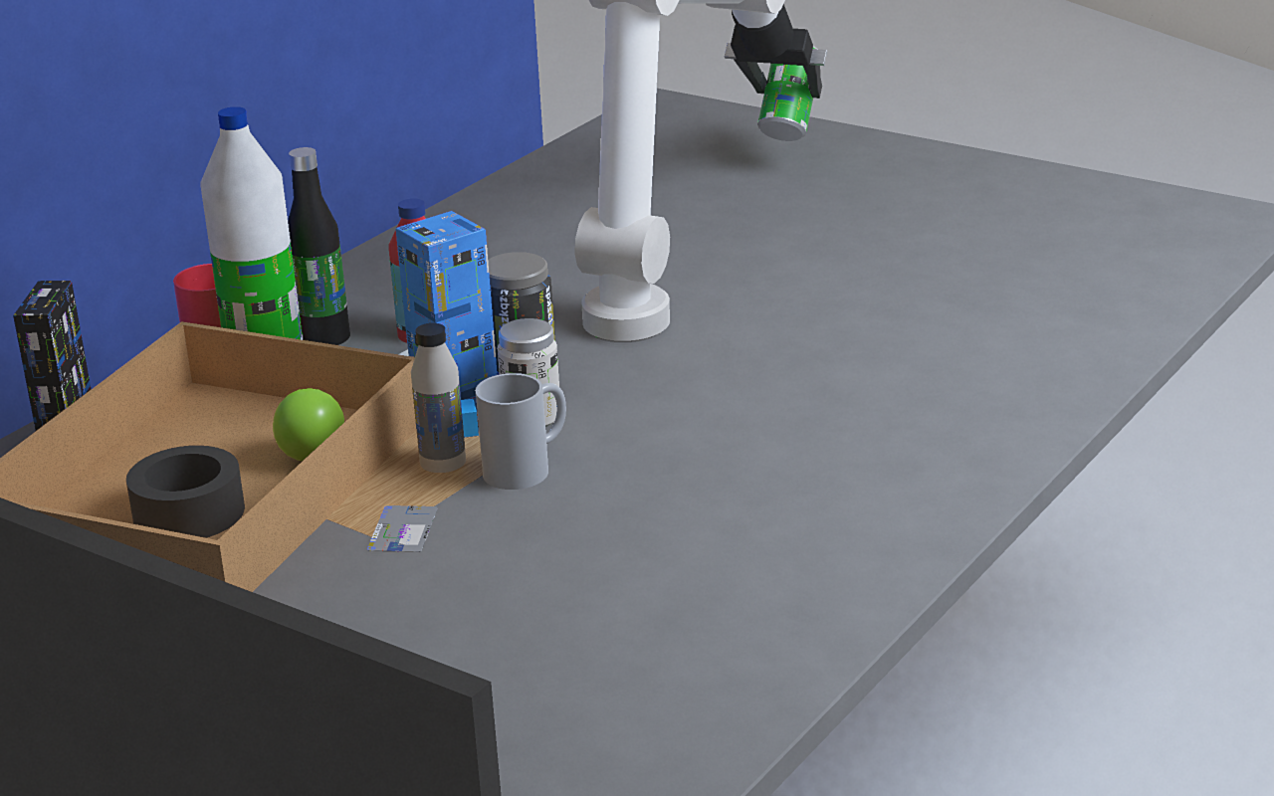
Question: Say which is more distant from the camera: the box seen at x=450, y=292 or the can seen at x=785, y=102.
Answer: The can.

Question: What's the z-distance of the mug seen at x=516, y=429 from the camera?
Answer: Approximately 2.15 metres.

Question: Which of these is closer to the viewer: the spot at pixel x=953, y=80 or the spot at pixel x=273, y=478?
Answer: The spot at pixel x=273, y=478.

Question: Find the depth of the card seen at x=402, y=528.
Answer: Approximately 2.12 metres.

